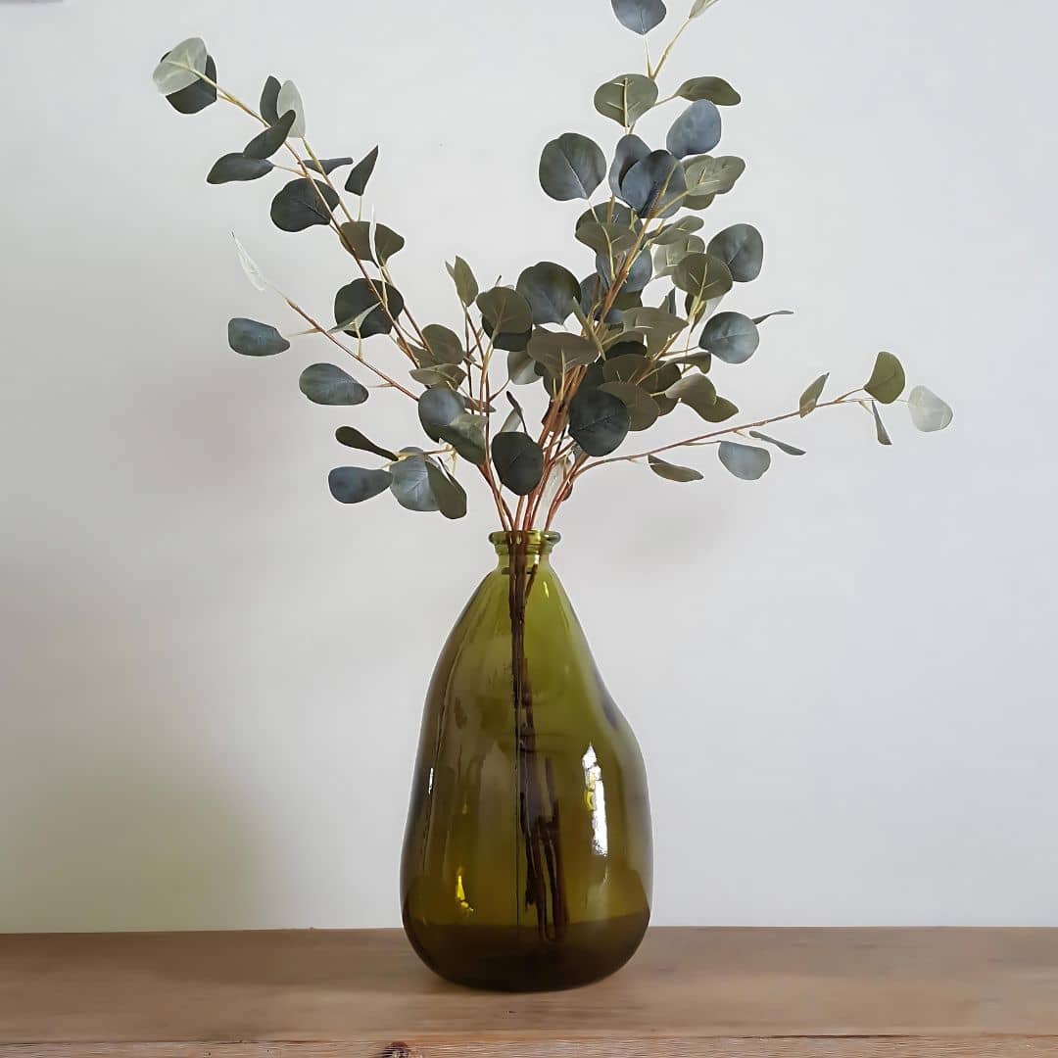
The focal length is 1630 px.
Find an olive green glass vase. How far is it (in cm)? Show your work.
Pixel: (525, 794)
Endpoints: (518, 534), (531, 988)
Apparent span = √((531 − 518)² + (988 − 534)²) = 454 px
Physical span ≈ 34.4 cm
Distance from the camera = focal length × physical span / apparent span = 1630 × 34.4 / 454 = 123.5 cm
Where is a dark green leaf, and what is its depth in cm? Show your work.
Pixel: (330, 385)
Endpoints: (301, 377), (366, 396)
Apparent span = √((366 − 301)² + (396 − 377)²) = 68 px
Physical span ≈ 5.3 cm
Distance from the camera = focal length × physical span / apparent span = 1630 × 5.3 / 68 = 127.0 cm
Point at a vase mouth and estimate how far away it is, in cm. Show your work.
Pixel: (525, 541)
Endpoints: (489, 542), (560, 539)
Apparent span = √((560 − 489)² + (542 − 539)²) = 71 px
Physical span ≈ 5.7 cm
Distance from the camera = focal length × physical span / apparent span = 1630 × 5.7 / 71 = 130.9 cm
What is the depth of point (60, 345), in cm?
149.4
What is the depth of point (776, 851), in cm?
148.7
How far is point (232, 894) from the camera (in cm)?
146.3
